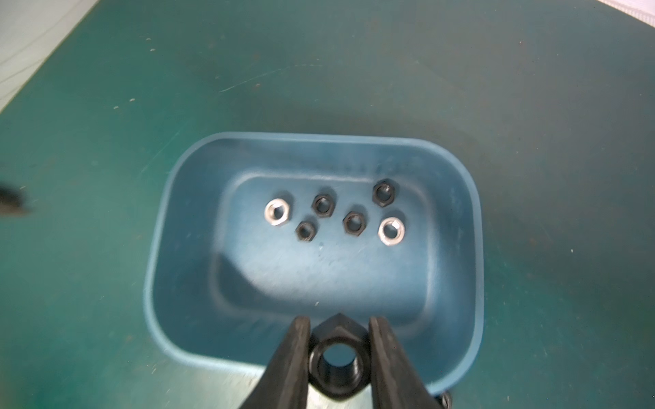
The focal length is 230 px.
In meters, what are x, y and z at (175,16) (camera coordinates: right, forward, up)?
(-0.250, 0.364, 0.272)

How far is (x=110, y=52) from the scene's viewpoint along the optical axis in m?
0.358

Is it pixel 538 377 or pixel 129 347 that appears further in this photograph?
pixel 129 347

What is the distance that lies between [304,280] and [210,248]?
0.116m

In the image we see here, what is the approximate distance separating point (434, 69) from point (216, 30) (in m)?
0.344

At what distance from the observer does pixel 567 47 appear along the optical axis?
32.4cm

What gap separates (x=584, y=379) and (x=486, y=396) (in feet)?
0.318

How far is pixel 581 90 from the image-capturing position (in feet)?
1.003

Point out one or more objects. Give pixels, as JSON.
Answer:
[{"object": "black nut", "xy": [337, 364]}]

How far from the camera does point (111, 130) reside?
0.341 meters

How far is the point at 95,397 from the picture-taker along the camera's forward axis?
265 millimetres

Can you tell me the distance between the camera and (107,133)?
13.41 inches

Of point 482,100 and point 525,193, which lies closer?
point 525,193

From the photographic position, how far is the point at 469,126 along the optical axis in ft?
1.009

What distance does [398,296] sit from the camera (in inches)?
10.16

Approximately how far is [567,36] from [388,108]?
0.278 m

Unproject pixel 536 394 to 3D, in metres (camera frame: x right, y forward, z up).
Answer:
(0.205, 0.231, -0.183)

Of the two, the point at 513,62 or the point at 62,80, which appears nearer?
the point at 513,62
